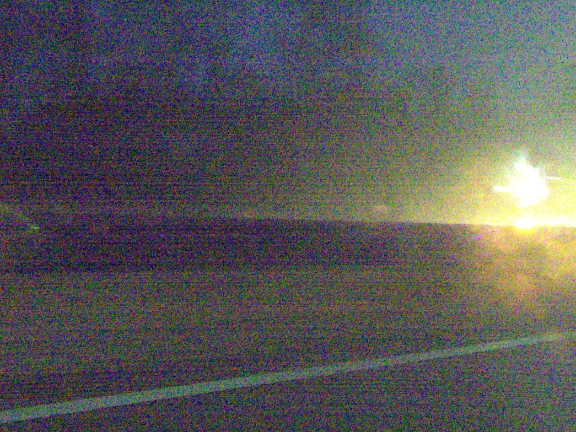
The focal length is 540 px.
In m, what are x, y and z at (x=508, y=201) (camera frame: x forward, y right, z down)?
(34.67, 14.18, -0.86)

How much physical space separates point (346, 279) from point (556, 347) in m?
2.72

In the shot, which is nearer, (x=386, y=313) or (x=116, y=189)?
(x=386, y=313)

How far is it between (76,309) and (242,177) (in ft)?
133

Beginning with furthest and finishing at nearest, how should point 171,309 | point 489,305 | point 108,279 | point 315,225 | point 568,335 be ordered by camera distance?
point 315,225 > point 489,305 > point 568,335 > point 171,309 > point 108,279

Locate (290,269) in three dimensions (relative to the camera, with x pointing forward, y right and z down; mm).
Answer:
(6882, 32, 659)

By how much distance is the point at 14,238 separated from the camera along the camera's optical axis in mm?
6584

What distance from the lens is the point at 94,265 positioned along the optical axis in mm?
5979

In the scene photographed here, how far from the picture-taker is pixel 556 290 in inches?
379

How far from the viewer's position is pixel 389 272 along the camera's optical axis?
7.72m

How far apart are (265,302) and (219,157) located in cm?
5275

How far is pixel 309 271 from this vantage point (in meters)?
7.06

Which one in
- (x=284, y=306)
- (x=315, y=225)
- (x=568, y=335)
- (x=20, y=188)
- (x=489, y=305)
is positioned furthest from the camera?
(x=20, y=188)

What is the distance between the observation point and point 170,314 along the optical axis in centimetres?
604

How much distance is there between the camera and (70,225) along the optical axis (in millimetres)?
7424

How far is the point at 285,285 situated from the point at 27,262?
2955 millimetres

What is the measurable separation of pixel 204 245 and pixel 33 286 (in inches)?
94.7

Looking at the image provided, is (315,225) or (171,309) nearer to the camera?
(171,309)

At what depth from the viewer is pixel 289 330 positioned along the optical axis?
6616mm

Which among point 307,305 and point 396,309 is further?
point 396,309

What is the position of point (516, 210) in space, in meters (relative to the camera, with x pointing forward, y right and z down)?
(34.43, 14.59, -0.37)

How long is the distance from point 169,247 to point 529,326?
5122mm

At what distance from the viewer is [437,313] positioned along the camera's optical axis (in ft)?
26.2
